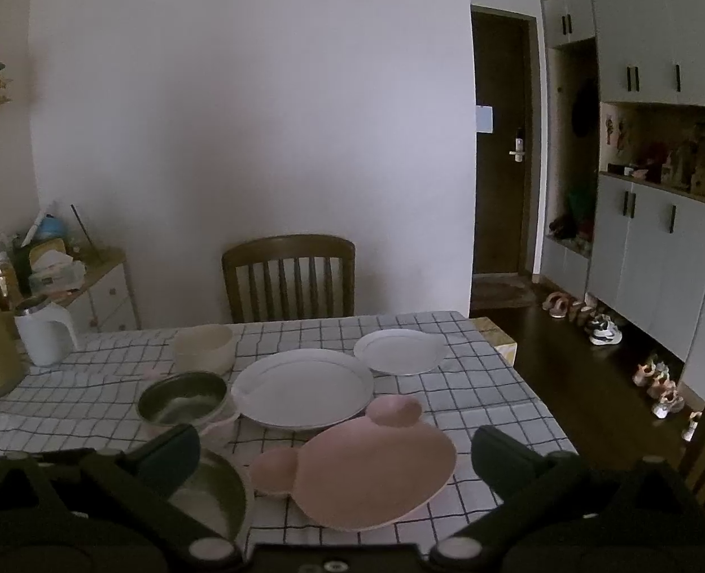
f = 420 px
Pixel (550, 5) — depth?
Depth: 2.390 m.
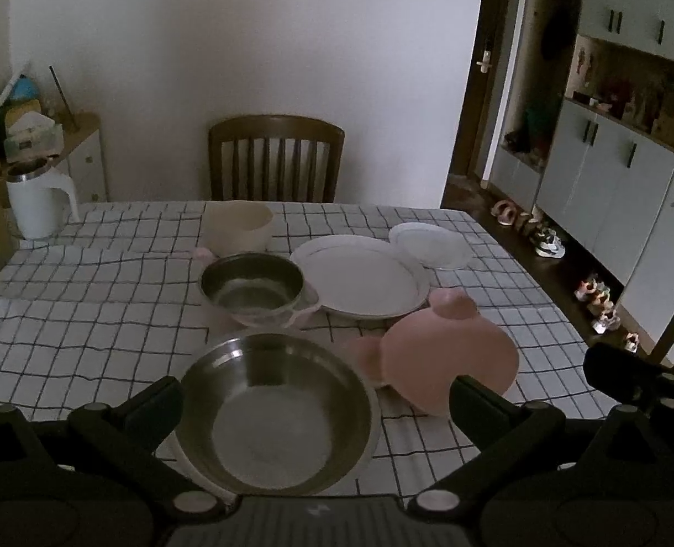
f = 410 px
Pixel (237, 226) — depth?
Depth: 0.664 m.
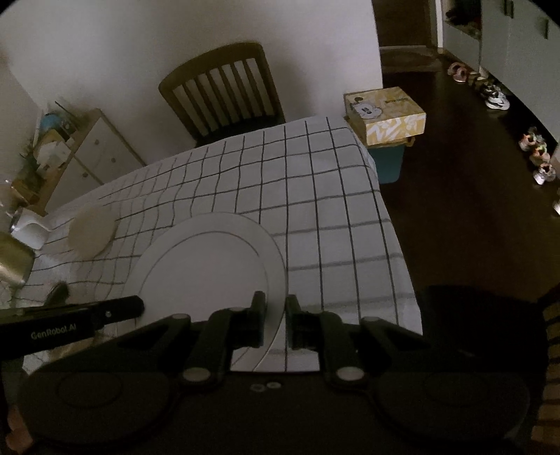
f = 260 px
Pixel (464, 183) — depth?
Depth: 1.071 m.
